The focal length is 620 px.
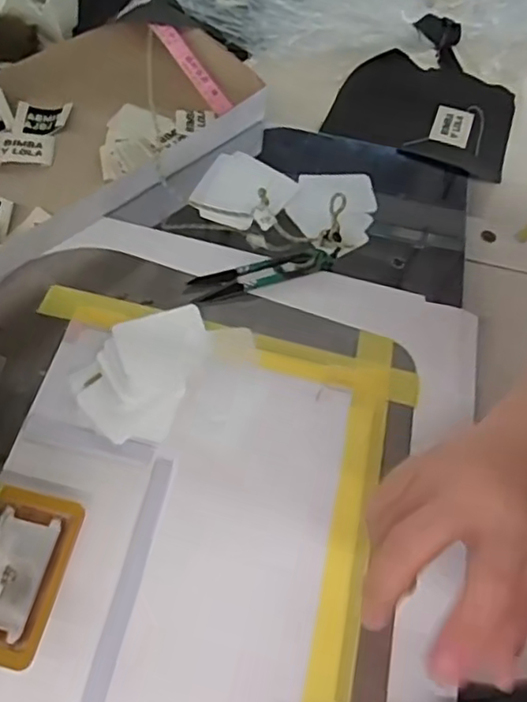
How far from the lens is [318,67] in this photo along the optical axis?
1.830ft

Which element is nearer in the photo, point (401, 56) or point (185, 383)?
point (185, 383)

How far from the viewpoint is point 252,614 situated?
1.208ft

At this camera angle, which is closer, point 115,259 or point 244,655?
point 244,655

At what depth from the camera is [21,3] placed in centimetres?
56.6

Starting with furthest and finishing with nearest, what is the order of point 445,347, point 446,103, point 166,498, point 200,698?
point 446,103 > point 445,347 > point 166,498 > point 200,698

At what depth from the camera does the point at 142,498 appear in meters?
0.39

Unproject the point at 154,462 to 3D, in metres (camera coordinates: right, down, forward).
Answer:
(-0.067, 0.066, 0.392)

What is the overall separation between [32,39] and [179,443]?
0.40m

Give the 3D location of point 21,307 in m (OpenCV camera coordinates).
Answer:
(-0.169, -0.032, 0.430)

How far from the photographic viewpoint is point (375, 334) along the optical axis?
0.45 metres

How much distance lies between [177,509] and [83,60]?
1.279ft

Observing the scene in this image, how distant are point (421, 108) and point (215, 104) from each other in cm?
20.7

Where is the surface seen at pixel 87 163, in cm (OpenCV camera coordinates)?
(-14.4, -15.4, 49.1)

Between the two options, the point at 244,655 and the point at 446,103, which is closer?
the point at 244,655

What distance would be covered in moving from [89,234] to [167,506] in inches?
8.21

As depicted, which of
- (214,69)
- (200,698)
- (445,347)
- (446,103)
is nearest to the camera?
(200,698)

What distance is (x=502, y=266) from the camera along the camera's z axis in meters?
0.51

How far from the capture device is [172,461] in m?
0.39

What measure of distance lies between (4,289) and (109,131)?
0.17 m

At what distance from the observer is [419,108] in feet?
1.93

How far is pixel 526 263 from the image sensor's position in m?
0.51

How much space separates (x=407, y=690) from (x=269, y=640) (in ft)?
0.25
